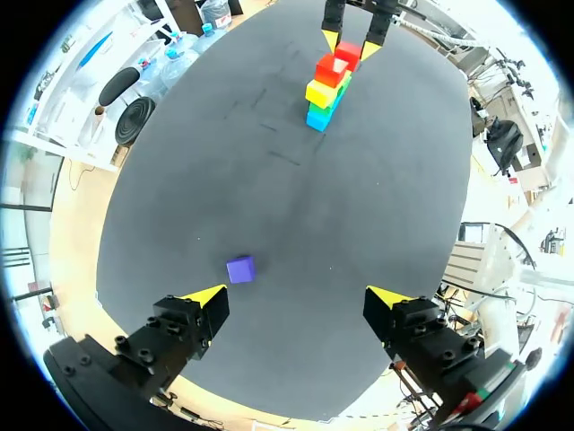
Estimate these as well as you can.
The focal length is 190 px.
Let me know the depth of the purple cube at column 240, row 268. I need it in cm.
~23.6 cm
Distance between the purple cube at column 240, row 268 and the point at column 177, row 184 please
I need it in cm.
~17.4 cm
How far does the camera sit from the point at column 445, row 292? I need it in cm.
~80.1 cm
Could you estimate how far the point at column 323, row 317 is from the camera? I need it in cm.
~26.8 cm
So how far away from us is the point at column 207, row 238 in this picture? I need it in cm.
~26.4 cm
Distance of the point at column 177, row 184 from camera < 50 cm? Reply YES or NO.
YES
